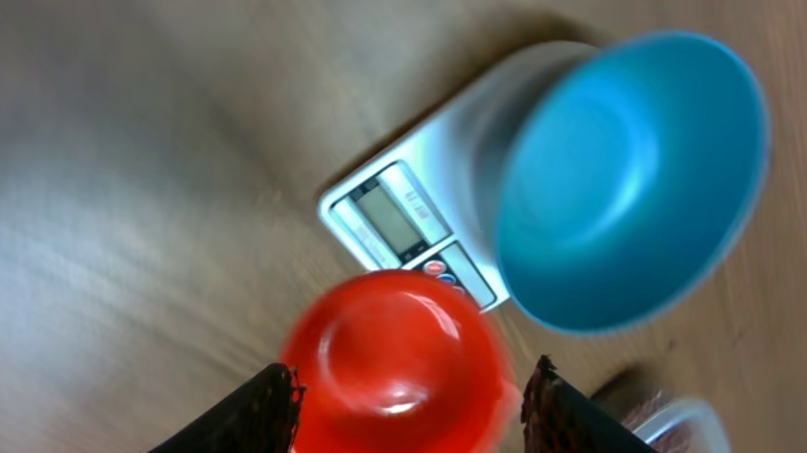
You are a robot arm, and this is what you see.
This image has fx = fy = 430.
the white scale near (407, 211) side-to-side offset from the fingertips: Left: 0.2 inches.
the blue bowl near (636, 168) side-to-side offset from the fingertips: Right: 5.9 inches.
the blue bowl near (636, 168) forward distance from tips along the approach axis: 8.4 inches.
forward reach from the gripper tips to the white scale near (407, 211): 7.5 inches.
